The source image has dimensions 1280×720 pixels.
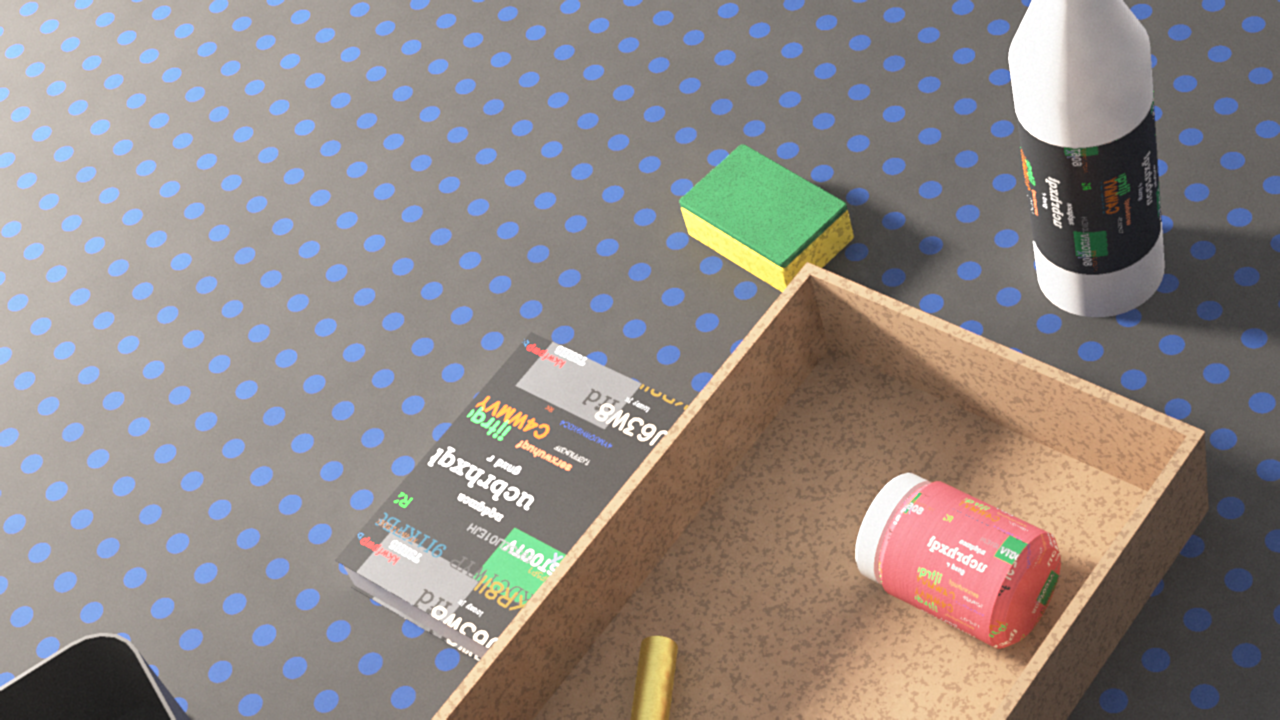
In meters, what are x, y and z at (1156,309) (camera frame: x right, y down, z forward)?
(0.309, -0.030, 1.343)

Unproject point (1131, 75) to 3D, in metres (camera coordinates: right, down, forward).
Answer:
(0.264, -0.153, 1.206)

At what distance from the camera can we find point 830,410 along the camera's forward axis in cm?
134.7

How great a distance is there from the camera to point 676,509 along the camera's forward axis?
130.1 cm

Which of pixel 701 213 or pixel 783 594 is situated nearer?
pixel 783 594

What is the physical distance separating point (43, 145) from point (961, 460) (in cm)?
75.4

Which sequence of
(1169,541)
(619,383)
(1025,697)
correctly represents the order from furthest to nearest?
(619,383) > (1169,541) > (1025,697)

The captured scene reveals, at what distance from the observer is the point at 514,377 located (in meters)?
1.38

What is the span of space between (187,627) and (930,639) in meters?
0.45

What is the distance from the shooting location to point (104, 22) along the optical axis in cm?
173.5

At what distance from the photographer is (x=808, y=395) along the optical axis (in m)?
1.36

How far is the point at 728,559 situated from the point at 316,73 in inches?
21.83

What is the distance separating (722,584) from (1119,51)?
0.37m

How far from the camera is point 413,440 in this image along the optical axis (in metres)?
1.41

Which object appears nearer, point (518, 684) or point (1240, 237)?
point (518, 684)

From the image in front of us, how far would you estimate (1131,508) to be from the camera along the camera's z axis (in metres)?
1.26

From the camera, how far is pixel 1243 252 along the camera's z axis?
135.5 centimetres
